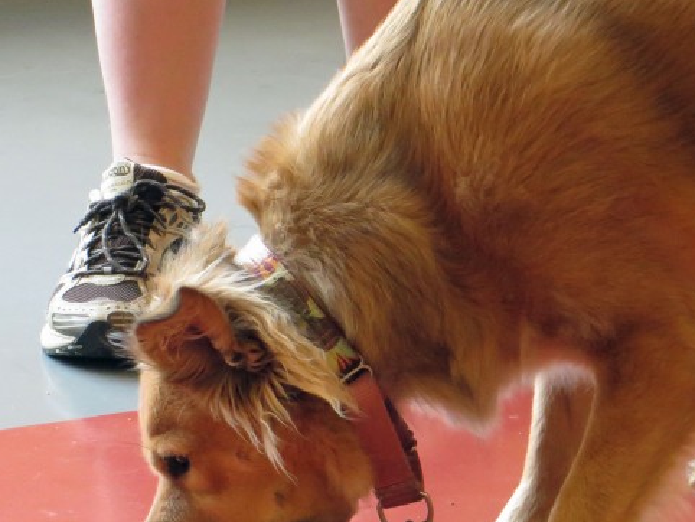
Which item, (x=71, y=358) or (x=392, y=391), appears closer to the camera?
(x=392, y=391)

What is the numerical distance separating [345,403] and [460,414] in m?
0.23

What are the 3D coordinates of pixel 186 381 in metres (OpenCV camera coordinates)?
(-0.19, 0.15, 2.07)

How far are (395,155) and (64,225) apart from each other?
75.0 inches

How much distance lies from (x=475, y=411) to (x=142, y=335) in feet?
1.61

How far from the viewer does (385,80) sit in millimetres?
2151

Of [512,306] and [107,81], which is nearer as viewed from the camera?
[512,306]

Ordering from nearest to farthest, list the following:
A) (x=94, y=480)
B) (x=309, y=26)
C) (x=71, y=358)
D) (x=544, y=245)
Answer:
1. (x=544, y=245)
2. (x=94, y=480)
3. (x=71, y=358)
4. (x=309, y=26)

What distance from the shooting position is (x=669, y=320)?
6.91 ft

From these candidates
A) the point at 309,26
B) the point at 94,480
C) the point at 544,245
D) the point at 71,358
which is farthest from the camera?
the point at 309,26

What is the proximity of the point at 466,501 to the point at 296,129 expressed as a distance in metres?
0.74

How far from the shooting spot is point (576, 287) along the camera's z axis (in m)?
2.07

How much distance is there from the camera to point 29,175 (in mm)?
4237

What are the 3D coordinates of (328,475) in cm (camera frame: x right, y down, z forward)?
(-2, 27, 215)

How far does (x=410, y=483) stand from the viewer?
2152mm

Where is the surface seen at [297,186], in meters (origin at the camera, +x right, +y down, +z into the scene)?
(-0.06, -0.09, 2.16)

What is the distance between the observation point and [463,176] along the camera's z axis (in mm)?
2074

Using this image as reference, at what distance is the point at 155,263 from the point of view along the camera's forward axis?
124 inches

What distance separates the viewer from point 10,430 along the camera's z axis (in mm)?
2880

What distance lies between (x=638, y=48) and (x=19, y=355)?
5.05ft

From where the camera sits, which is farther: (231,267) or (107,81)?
(107,81)

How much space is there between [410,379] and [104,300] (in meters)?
1.08

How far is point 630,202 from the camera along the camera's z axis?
2.07 metres
